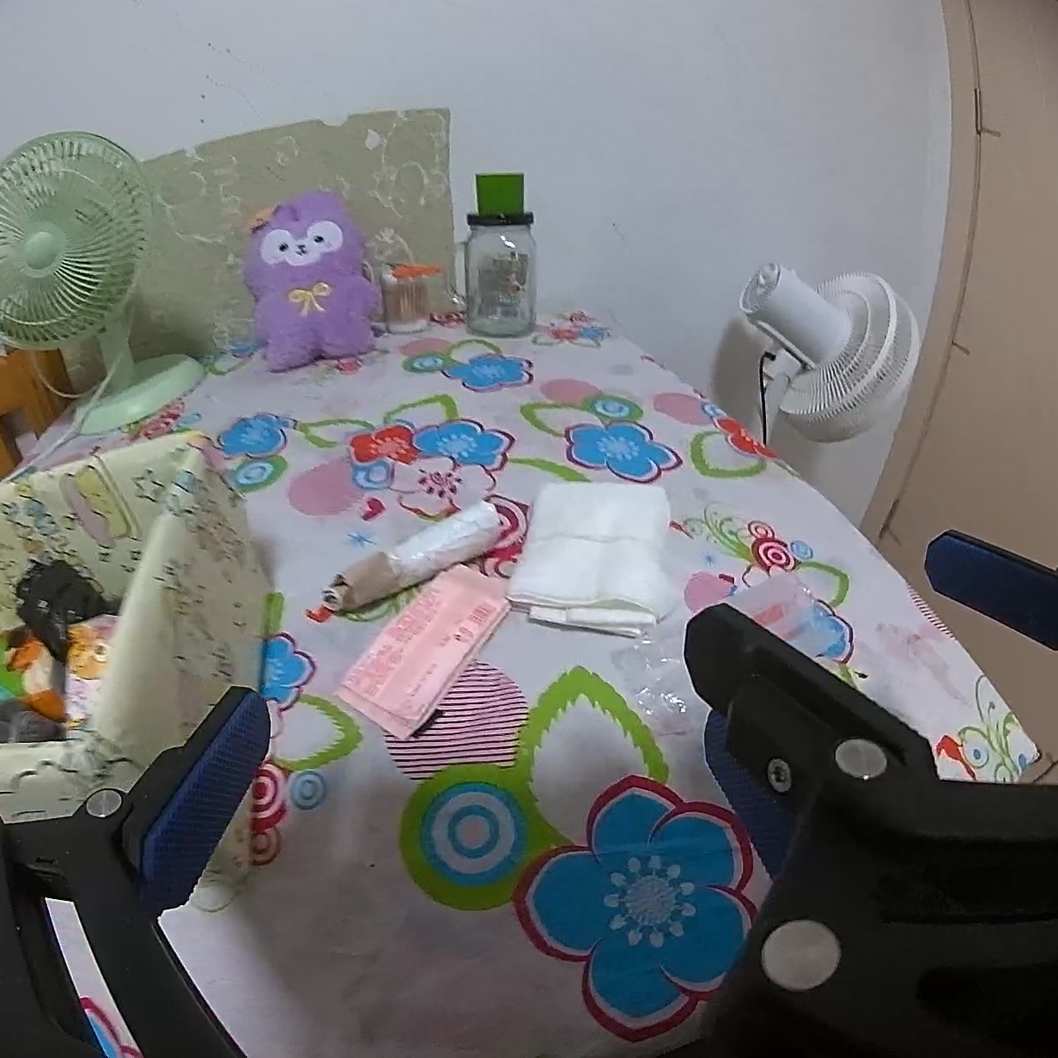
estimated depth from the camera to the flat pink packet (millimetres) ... 218
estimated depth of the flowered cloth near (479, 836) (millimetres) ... 168
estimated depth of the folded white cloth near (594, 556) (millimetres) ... 245
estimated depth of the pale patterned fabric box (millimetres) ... 179
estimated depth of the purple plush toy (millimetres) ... 493
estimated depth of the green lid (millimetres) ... 476
